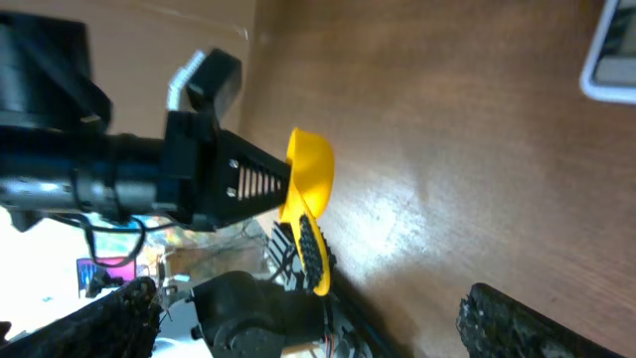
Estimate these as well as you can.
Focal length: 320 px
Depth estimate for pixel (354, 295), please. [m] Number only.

0.384

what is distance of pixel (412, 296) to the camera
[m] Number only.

0.304

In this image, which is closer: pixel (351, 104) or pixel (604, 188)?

pixel (604, 188)

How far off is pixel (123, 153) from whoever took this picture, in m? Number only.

0.205

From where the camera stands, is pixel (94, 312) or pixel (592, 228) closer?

pixel (94, 312)

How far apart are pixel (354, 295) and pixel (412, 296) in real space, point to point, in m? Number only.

0.096

